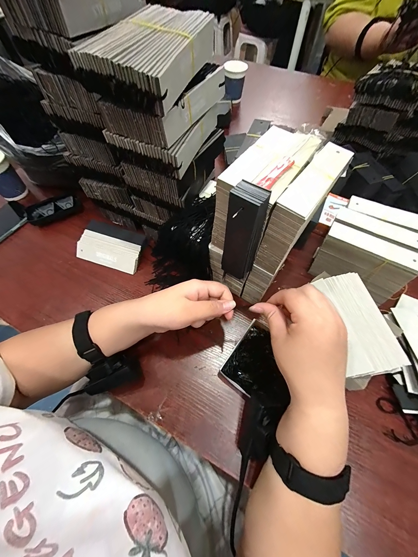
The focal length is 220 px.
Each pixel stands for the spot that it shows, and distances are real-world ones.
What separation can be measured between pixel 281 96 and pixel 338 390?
1.081m

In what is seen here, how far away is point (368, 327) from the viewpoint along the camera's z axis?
0.922 feet

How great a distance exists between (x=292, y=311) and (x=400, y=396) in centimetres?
23.8

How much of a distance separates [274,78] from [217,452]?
122.7 cm

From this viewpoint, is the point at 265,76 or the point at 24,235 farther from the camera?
the point at 265,76

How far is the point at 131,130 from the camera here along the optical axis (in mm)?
257

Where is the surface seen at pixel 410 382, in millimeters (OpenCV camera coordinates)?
(280, 144, 303)

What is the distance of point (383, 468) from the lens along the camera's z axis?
0.278 meters

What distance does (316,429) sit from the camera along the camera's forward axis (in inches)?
7.76

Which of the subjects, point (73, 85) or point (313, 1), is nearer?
point (73, 85)

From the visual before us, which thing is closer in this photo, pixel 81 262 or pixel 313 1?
pixel 81 262

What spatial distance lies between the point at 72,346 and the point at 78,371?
38 mm

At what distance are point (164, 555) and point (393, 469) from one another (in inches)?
11.46

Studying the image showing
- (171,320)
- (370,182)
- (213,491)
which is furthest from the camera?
(370,182)

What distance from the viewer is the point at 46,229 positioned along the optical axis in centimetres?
47.3

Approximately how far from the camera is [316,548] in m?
0.202

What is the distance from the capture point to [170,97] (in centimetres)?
21.5

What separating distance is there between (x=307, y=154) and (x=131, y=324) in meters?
0.286

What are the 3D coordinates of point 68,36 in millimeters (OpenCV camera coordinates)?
(-149, -256, 231)

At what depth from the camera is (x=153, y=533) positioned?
0.175 m

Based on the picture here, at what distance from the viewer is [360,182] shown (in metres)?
0.453

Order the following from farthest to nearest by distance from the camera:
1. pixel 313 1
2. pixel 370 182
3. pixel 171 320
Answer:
pixel 313 1 → pixel 370 182 → pixel 171 320

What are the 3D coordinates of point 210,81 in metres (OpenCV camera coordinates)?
(0.002, -0.238, 0.264)
